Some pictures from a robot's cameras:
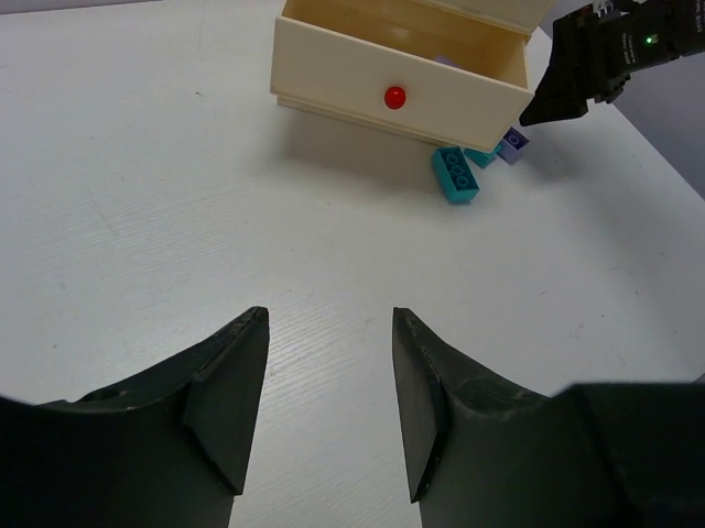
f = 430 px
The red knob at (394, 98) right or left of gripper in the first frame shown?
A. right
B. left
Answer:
A.
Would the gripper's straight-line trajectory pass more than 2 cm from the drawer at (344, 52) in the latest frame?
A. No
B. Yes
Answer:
B.
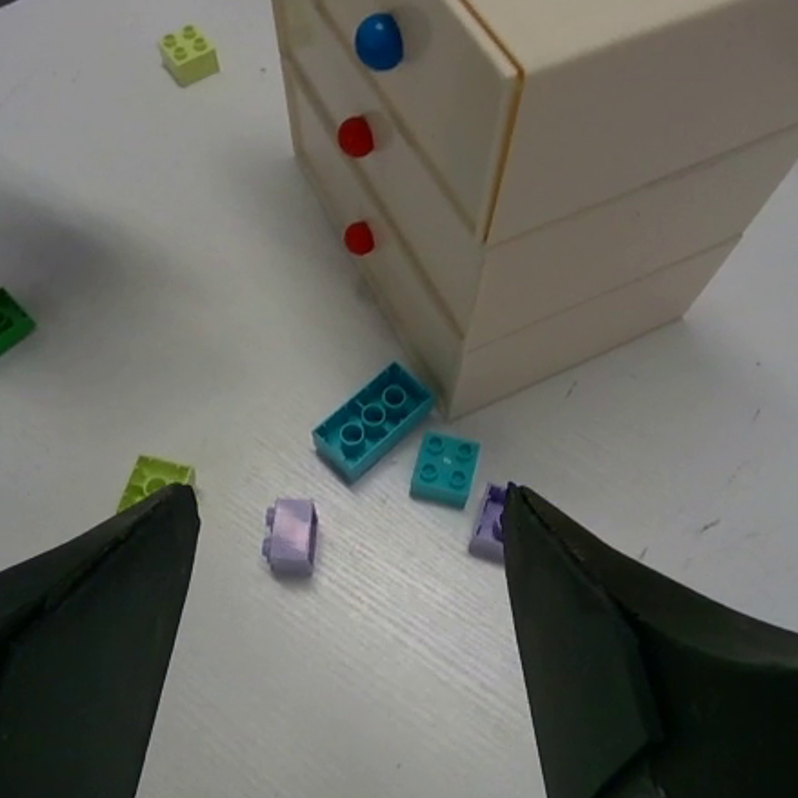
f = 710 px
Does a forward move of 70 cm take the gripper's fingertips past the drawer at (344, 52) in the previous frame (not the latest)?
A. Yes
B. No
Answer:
A.
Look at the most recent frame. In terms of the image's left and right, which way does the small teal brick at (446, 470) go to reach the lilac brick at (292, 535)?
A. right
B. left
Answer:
B.
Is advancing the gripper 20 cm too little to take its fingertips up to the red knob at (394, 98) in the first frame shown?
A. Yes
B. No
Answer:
A.
